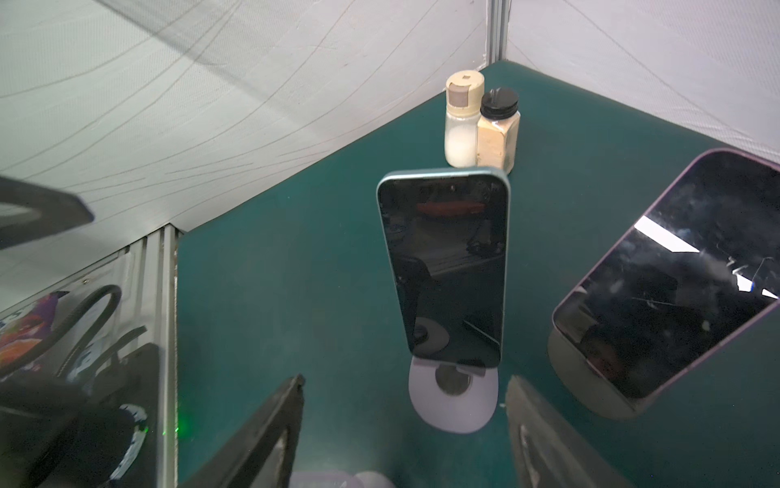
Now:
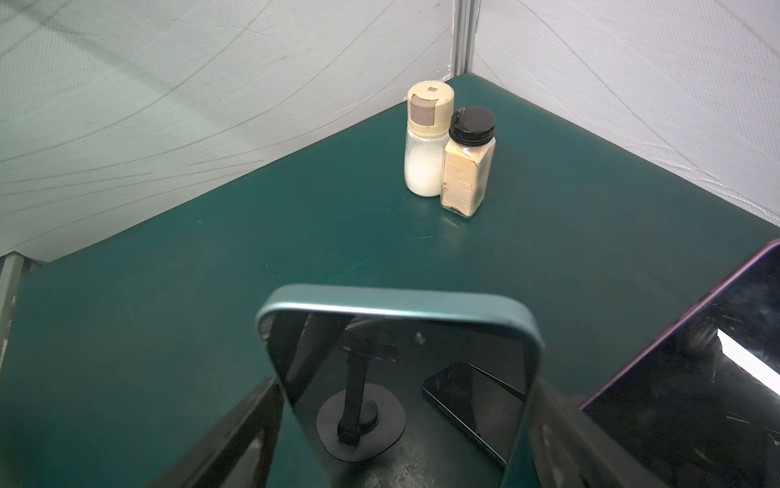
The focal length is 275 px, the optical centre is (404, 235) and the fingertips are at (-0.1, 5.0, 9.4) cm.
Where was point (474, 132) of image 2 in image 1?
[501, 108]
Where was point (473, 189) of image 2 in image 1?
[502, 156]
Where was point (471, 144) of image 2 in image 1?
[498, 118]
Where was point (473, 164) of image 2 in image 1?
[501, 135]
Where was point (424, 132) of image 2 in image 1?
[460, 113]
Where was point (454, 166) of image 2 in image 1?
[485, 138]
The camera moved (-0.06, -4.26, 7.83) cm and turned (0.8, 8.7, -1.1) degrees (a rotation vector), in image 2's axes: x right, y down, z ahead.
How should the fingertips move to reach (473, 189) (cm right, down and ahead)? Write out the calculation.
In image 1: (502, 156)
Lens distortion: small, but non-square pixels can throw off triangulation
Depth by eye ≈ 29.2 cm
Right of the camera ≈ 7.4 cm
Down from the camera ≈ -4.5 cm
From the fingertips = (right, down, depth) - fingertips = (7.4, -4.5, 29.2) - (-0.1, 5.0, 9.4) = (7.5, -9.5, 19.8) cm
Between the fingers? no
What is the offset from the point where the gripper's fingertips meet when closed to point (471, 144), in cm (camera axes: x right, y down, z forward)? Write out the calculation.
In image 1: (498, 118)
Lens distortion: small
Corrected for the turn = (498, 118) rotated by (-0.8, -8.7, 1.1) degrees = (455, 128)
Shift in x = 455 - 471 = -16 px
Pixels from centre = 455 - 404 = 51 px
Depth = (focal length × move right - pixels from centre × move ahead) / shift = (275 × (-0.06) - 51 × 7.83) / (-16) = (-16.5 - 399.33) / (-16) = -415.83 / (-16) = 26.0 cm
Right of the camera ≈ 6.3 cm
Down from the camera ≈ -8.0 cm
From the fingertips = (right, down, depth) - fingertips = (6.3, -8.0, 26.0) - (-0.1, 5.0, 9.4) = (6.4, -13.0, 16.6) cm
Between the fingers? no
